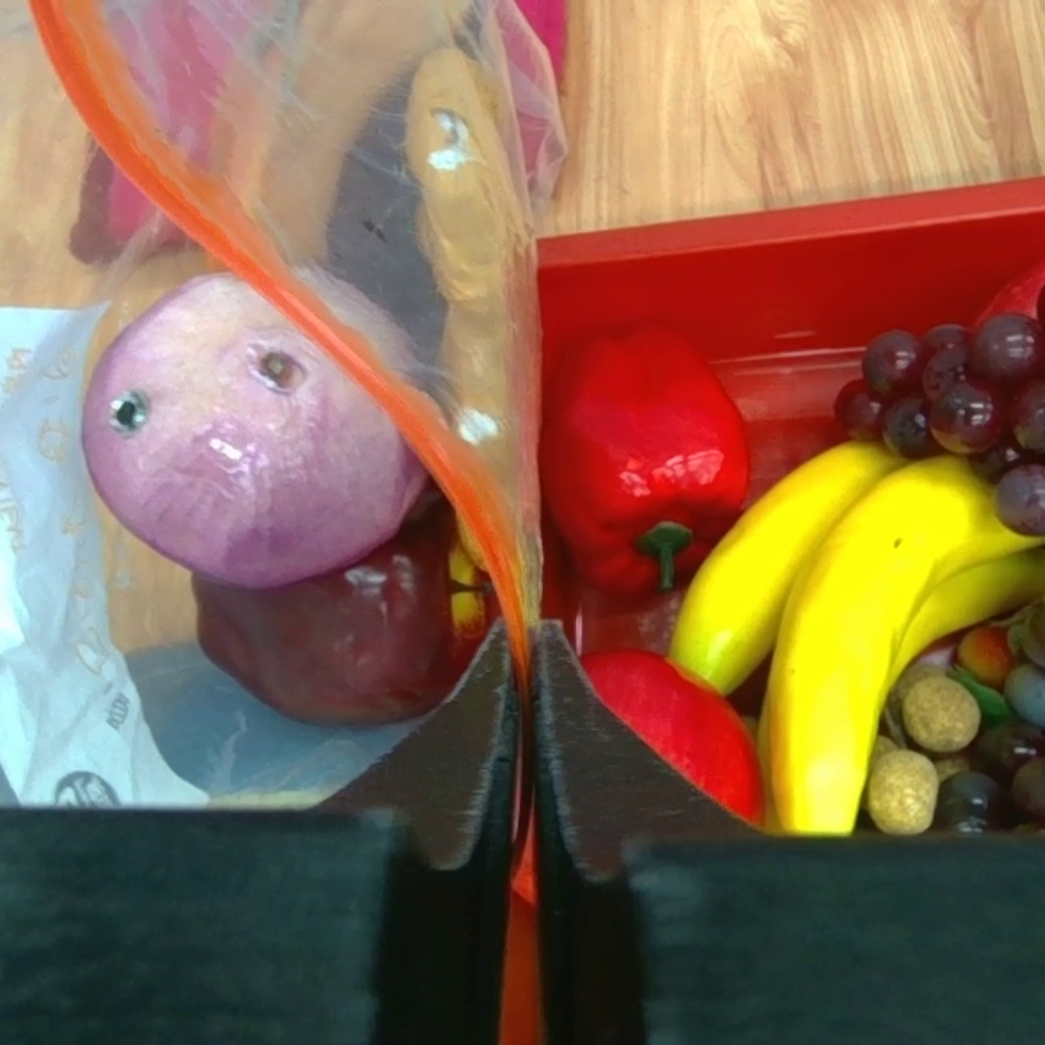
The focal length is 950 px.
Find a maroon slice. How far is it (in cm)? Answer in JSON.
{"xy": [333, 632], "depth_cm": 23.5}
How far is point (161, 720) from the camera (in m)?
0.237
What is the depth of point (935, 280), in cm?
32.8
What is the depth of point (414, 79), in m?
0.169
